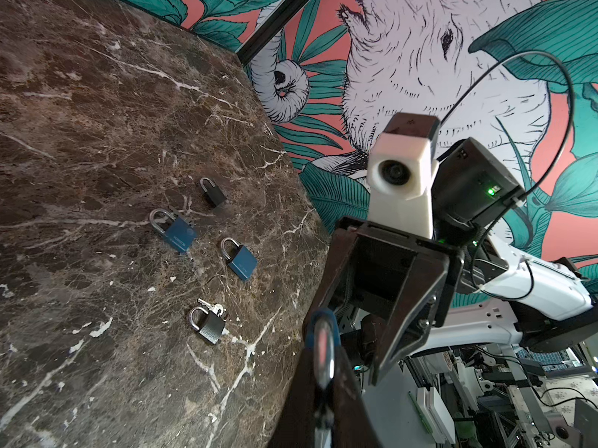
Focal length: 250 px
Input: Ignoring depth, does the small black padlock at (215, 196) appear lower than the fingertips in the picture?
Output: No.
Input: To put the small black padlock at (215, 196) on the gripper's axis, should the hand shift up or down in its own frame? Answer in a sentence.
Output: Move the gripper down.
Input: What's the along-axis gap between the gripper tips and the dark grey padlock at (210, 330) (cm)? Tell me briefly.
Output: Estimated 17.3 cm.
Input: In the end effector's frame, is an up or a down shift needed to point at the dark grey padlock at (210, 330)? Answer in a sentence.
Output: Move down.
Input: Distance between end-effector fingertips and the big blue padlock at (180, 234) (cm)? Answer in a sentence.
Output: Distance is 31.9 cm.
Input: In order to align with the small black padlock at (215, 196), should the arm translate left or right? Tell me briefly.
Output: Left, that's it.
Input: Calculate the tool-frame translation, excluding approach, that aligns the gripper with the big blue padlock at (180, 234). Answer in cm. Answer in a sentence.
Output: Move 19.0 cm to the left and 8.9 cm down.
